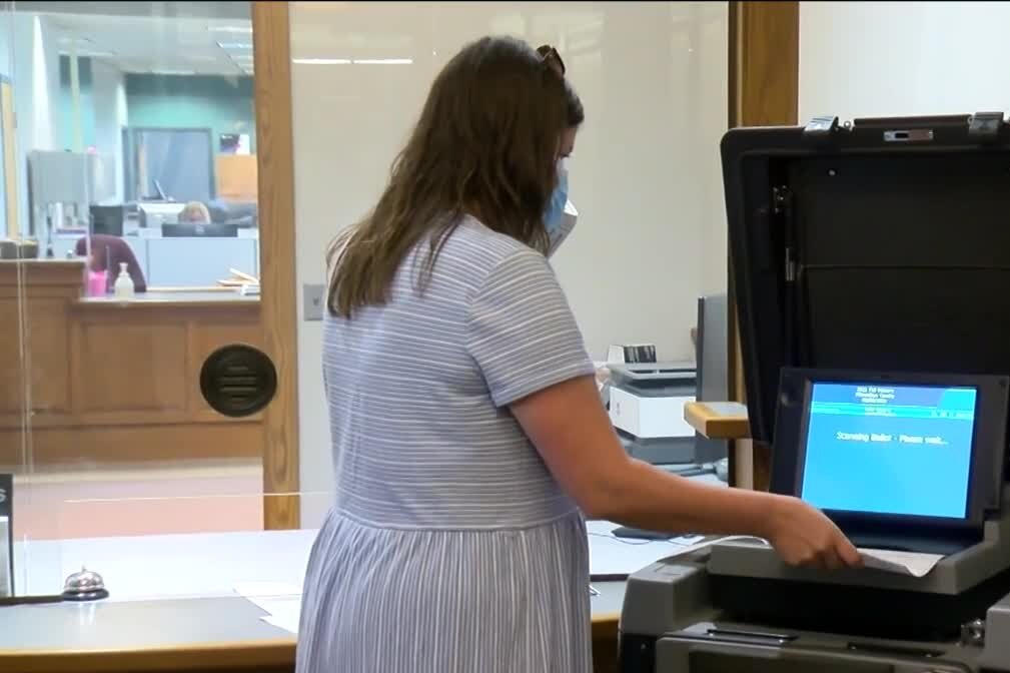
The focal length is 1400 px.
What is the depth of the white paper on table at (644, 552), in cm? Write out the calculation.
Edge pixels: (587, 539), (720, 539)
True size ≈ 20.4 cm
Size in the image = 720 - 587 = 133 px
Depth = focal length * true size / size in the image = 1400 * 20.4 / 133 = 214.7 cm
